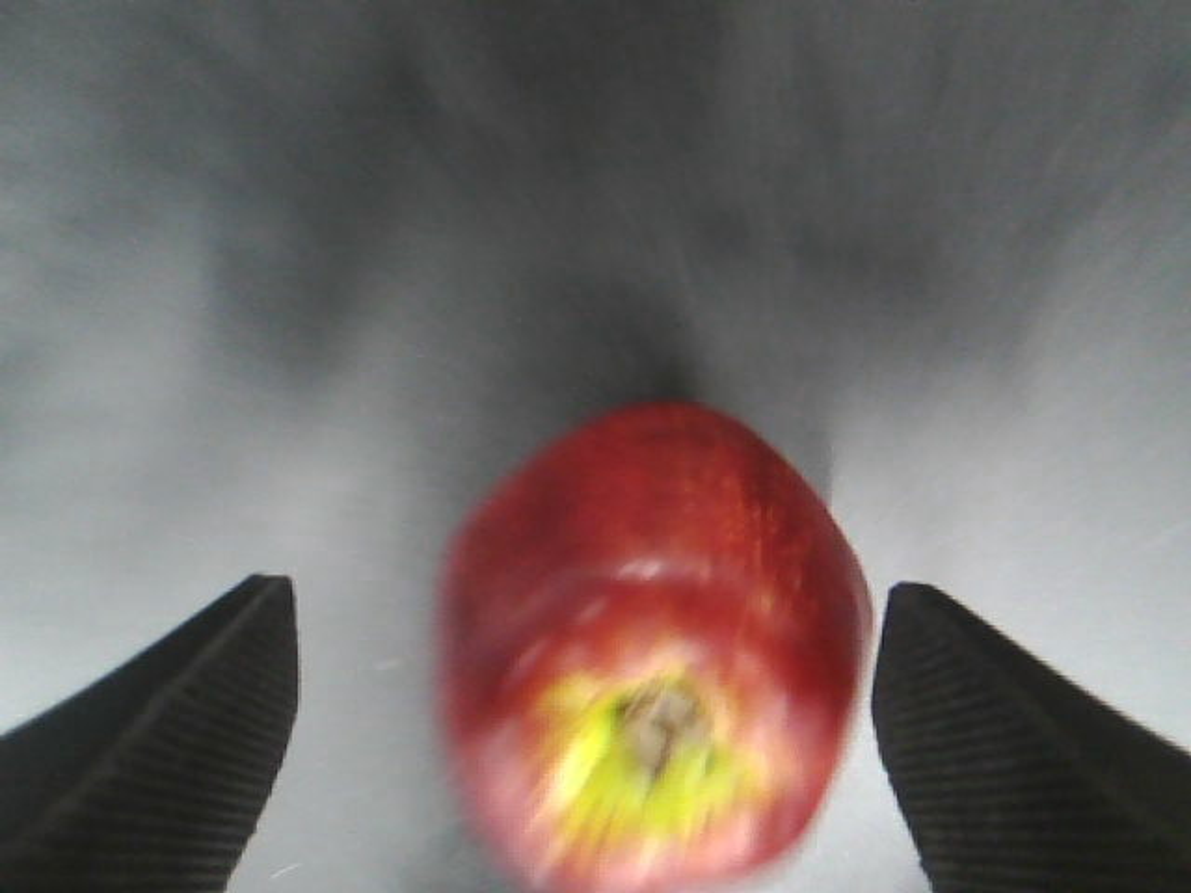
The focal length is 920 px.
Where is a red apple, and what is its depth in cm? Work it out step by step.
Location: (659, 614)
Edge pixels: (441, 648), (866, 648)
Apparent size = 866 - 441 = 425 px
Physical size ≈ 6.3 cm
Distance = focal length × physical size / apparent size = 920 × 6.3 / 425 = 13.6 cm
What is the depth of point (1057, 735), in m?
0.08
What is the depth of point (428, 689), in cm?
20.4
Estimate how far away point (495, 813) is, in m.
0.13
